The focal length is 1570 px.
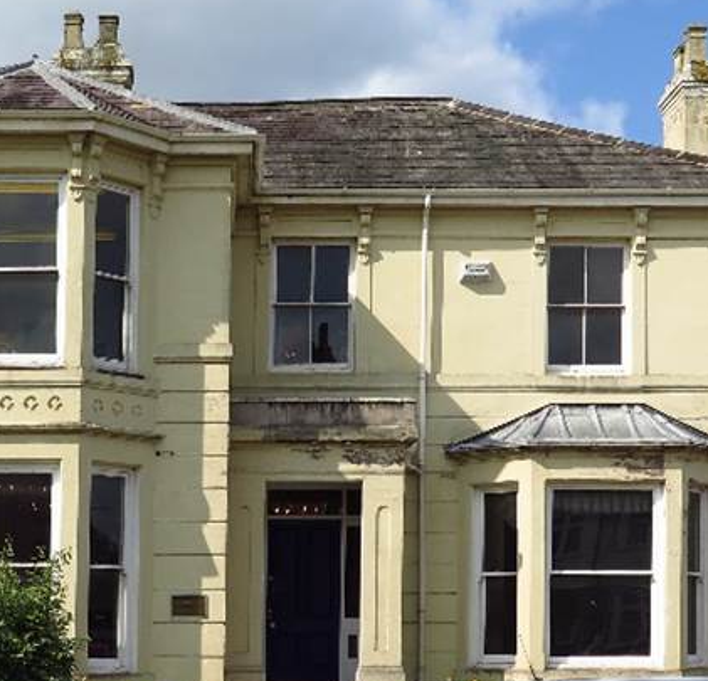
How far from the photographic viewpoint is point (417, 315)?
18.8m

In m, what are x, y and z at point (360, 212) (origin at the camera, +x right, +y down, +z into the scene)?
(0.08, -1.52, 18.78)

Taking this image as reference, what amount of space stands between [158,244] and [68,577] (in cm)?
368

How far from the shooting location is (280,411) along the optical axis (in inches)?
688

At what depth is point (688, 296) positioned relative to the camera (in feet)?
61.9

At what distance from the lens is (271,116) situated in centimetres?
2095

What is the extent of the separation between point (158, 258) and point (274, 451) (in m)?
2.52

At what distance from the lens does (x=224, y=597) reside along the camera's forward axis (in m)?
16.3

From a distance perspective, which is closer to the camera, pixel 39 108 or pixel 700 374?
pixel 39 108

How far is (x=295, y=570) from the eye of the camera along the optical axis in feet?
61.8

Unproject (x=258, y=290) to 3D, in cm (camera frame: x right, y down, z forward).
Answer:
(-115, -60, 1883)

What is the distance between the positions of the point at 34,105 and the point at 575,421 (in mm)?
7016

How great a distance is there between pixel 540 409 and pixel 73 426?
580 cm

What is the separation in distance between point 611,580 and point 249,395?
463 cm

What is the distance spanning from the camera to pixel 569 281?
19005 mm

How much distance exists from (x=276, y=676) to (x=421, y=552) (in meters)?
2.31

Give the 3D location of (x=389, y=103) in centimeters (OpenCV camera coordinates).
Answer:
(47, -316, 2113)

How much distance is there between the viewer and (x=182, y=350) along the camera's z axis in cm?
1660

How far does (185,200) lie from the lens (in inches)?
662

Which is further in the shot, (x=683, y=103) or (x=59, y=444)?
(x=683, y=103)

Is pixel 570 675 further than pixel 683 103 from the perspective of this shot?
No
